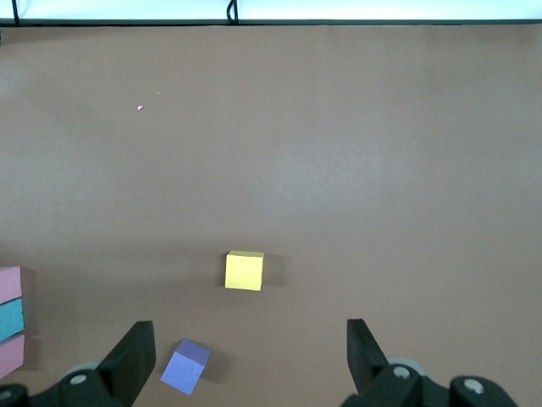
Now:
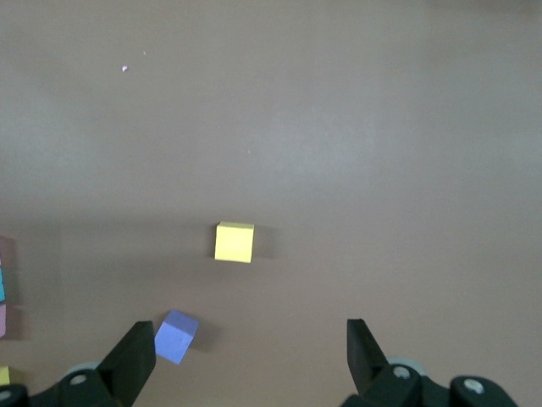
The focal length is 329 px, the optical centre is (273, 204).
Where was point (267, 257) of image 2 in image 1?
[276, 284]
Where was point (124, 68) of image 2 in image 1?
[139, 107]
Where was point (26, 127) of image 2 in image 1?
[49, 164]
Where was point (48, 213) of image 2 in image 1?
[67, 244]
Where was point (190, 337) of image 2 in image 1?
[202, 366]
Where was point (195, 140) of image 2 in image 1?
[205, 172]
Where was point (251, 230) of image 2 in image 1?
[260, 258]
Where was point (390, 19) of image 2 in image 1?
[390, 52]
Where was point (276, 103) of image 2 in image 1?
[282, 135]
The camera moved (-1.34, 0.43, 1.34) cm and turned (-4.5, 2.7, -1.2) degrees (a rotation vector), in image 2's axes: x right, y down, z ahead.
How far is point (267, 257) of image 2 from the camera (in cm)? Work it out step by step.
Same point in image 1: (276, 284)
Lens distortion: small
With the camera's turn undone = (276, 284) rotated by (4.5, -2.7, 1.2) degrees = (259, 257)
Shift in x = 259 - 267 = -8 px, too small to triangulate
Depth ~ 63.2 cm
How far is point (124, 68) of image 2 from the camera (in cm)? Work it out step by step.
Same point in image 1: (139, 107)
Lens distortion: small
With the camera's turn undone = (139, 107) rotated by (4.5, -2.7, 1.2) degrees = (119, 73)
Shift in x = 119 - 124 = -5 px, too small to triangulate
Depth ~ 59.2 cm
